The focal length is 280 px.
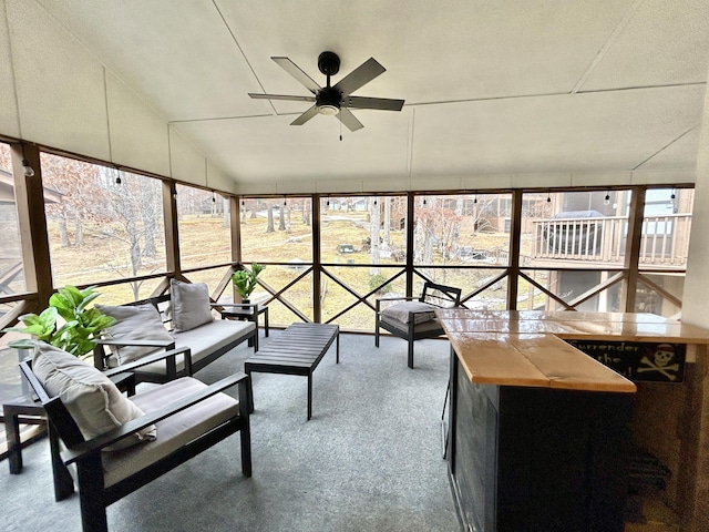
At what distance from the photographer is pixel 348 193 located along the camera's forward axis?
174 inches

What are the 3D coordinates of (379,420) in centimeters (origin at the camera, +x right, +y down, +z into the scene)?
(21, 130, 238)

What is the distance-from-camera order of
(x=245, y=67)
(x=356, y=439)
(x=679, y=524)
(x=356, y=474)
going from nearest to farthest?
(x=679, y=524), (x=356, y=474), (x=356, y=439), (x=245, y=67)

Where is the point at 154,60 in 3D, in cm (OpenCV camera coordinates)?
(-180, -185, 255)

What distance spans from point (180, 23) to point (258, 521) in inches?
135

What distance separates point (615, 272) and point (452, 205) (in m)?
2.49

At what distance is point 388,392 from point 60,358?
242 centimetres

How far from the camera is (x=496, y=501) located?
911 millimetres

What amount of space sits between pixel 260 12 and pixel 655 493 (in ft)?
11.7

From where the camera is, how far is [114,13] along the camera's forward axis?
85.8 inches

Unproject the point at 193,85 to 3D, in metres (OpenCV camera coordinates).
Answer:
(-1.60, -1.78, 2.80)

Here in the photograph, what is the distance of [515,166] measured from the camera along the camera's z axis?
3.83 m

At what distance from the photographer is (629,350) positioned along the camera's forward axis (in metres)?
1.18

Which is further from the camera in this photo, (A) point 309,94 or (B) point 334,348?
(B) point 334,348

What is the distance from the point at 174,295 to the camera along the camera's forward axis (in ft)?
10.7

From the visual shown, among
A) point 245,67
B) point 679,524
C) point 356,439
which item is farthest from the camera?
point 245,67

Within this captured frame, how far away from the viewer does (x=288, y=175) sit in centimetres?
442

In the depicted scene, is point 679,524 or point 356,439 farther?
point 356,439

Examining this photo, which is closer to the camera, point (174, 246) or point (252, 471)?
point (252, 471)

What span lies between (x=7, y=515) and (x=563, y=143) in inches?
215

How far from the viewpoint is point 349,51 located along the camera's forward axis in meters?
2.27

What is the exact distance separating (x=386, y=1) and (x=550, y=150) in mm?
2684

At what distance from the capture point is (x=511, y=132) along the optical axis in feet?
10.5
